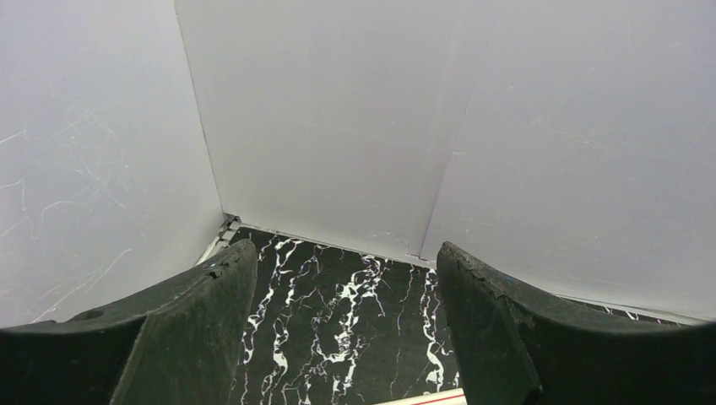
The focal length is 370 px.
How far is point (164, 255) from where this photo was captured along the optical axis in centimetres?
58.8

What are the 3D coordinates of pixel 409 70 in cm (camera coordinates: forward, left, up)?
(47.1, -7.6, 17.6)

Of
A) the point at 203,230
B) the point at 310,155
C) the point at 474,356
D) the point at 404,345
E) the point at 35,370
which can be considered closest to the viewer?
the point at 35,370

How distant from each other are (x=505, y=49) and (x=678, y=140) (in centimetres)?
24.7

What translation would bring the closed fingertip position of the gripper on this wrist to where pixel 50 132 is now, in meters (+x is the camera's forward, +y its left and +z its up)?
(0.212, 0.300, 0.092)

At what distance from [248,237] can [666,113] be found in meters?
0.650

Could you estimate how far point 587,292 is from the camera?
62.7 centimetres

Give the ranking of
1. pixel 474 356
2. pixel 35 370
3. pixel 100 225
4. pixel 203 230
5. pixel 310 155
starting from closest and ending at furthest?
pixel 35 370 → pixel 474 356 → pixel 100 225 → pixel 310 155 → pixel 203 230

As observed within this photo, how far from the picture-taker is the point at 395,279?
24.94 inches

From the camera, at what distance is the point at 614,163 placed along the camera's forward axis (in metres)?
0.483

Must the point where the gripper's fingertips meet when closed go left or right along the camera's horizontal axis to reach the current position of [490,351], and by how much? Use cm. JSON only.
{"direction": "right", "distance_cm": 3.8}

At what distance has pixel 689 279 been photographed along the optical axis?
57.2 cm

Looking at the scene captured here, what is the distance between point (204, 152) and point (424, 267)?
1.439 feet

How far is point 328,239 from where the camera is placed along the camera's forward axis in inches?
27.13

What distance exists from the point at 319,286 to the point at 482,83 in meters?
0.395

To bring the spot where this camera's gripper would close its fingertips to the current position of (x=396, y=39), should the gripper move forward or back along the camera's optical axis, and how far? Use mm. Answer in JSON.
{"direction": "forward", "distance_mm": 302}

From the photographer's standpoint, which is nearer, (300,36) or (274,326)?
(300,36)

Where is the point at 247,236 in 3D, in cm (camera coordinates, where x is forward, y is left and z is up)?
(69.0, 19.6, -5.8)

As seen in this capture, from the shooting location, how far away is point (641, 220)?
52.6 cm

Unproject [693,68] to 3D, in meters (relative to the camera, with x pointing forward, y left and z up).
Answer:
(0.399, -0.378, 0.152)

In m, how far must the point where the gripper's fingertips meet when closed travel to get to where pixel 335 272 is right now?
0.498

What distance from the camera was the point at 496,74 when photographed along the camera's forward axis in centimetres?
44.9

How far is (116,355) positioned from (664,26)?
535 millimetres

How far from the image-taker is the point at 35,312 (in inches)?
15.31

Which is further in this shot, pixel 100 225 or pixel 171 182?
pixel 171 182

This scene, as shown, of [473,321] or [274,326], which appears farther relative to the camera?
[274,326]

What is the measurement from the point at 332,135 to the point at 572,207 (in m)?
0.376
